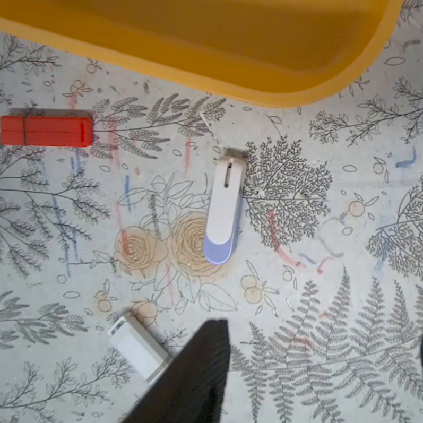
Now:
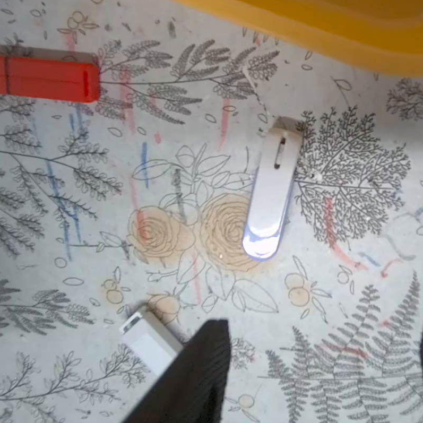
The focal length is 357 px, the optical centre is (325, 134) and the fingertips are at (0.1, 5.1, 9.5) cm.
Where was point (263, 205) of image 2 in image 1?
[217, 218]
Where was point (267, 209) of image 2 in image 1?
[221, 221]
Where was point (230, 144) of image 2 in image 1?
[192, 172]
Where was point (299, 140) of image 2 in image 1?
[243, 165]
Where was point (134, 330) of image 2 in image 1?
[119, 334]
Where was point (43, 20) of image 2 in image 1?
[52, 88]
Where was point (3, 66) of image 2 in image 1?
[21, 124]
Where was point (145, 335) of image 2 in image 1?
[129, 338]
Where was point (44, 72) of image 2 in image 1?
[52, 126]
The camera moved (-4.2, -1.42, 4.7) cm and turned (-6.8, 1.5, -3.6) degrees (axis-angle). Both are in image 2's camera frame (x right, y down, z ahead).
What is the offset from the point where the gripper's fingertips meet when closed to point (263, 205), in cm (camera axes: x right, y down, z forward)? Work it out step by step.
In image 1: (217, 218)
Lens distortion: small
Corrected for the turn = (217, 218) rotated by (6.8, -1.5, 3.6) degrees = (205, 168)
Parallax in x = 205 − 263 = -58 px
Pixels from centre = 205 − 325 = -120 px
Depth = (focal length × move right − pixels from centre × move ahead) ÷ parallax = (357 × (-4.2) − (-120) × 4.7) ÷ (-58) = (-1499.4 − (-564)) ÷ (-58) = -935.4 ÷ (-58) = 16.1 cm
Right of the camera ≈ -2.8 cm
Down from the camera ≈ 3.0 cm
From the fingertips = (right, down, depth) − fingertips = (-2.8, 3.0, 16.1) − (0.1, 5.1, 9.5) = (-2.9, -2.1, 6.6) cm
Would closing now pinch that exact spot? no
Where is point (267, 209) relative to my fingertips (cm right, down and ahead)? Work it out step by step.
In image 1: (221, 221)
Lens distortion: small
Corrected for the turn = (221, 221) rotated by (6.8, -1.5, 3.6) degrees = (209, 171)
Parallax in x = 209 − 267 = -58 px
Pixels from centre = 209 − 325 = -116 px
Depth = (focal length × move right − pixels from centre × move ahead) ÷ parallax = (357 × (-4.2) − (-116) × 4.7) ÷ (-58) = (-1499.4 − (-545.2)) ÷ (-58) = -954.2 ÷ (-58) = 16.5 cm
Right of the camera ≈ -2.7 cm
Down from the camera ≈ 3.2 cm
From the fingertips = (right, down, depth) − fingertips = (-2.7, 3.2, 16.5) − (0.1, 5.1, 9.5) = (-2.8, -1.9, 7.0) cm
Would closing now pinch that exact spot? no
